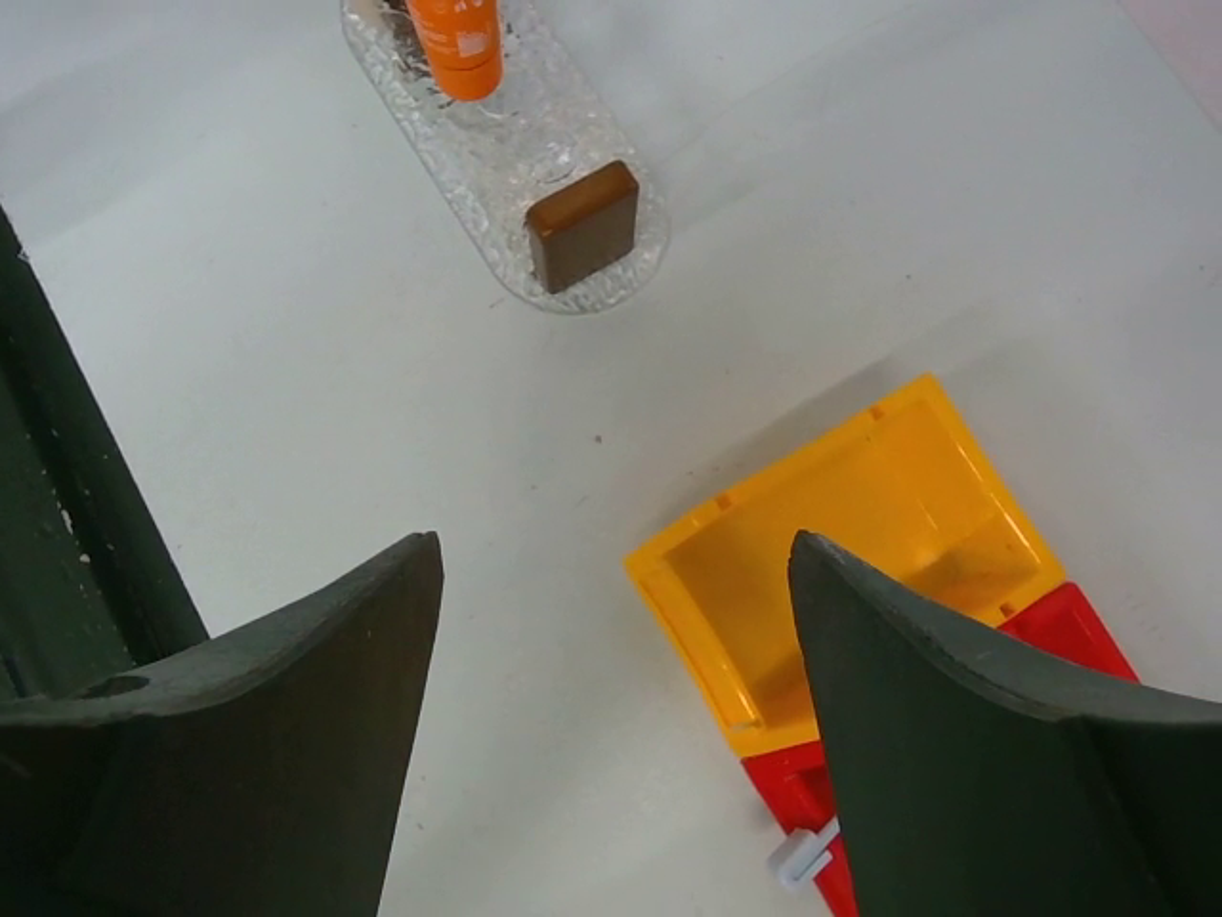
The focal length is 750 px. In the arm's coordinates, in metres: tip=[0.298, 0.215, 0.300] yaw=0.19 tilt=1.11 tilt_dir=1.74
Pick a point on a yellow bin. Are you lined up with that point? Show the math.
Yellow bin: pixel (898, 486)
Going straight down, the gripper lands at: (603, 602)
Error right in the picture ≈ 0.172 m
Error up in the picture ≈ 0.066 m
Picture right, in the arm's axes = (cos(yaw), sin(yaw)) = (cos(0.19), sin(0.19)) = (0.982, 0.189)
Picture up, in the arm's axes = (-sin(yaw), cos(yaw)) = (-0.189, 0.982)
Move = error right × picture right + error up × picture up = 0.172 × (0.982, 0.189) + 0.066 × (-0.189, 0.982) = (0.156, 0.097) m
New position = tip + move = (0.298, 0.215) + (0.156, 0.097) = (0.454, 0.312) m
Length of the move = √(0.156² + 0.097²) = 0.184 m
Lined up (within 0.02 m)? 0.184 ≥ 0.02, so no
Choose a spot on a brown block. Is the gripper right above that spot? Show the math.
Brown block: pixel (583, 228)
Going straight down, the gripper lands at: (603, 602)
Error right in the picture ≈ -0.012 m
Error up in the picture ≈ 0.188 m
Picture right, in the arm's axes = (cos(yaw), sin(yaw)) = (cos(0.19), sin(0.19)) = (0.982, 0.189)
Picture up, in the arm's axes = (-sin(yaw), cos(yaw)) = (-0.189, 0.982)
Move = error right × picture right + error up × picture up = -0.012 × (0.982, 0.189) + 0.188 × (-0.189, 0.982) = (-0.047, 0.182) m
New position = tip + move = (0.298, 0.215) + (-0.047, 0.182) = (0.251, 0.397) m
Length of the move = √((-0.047)² + 0.182²) = 0.188 m
Lined up (within 0.02 m)? 0.188 ≥ 0.02, so no
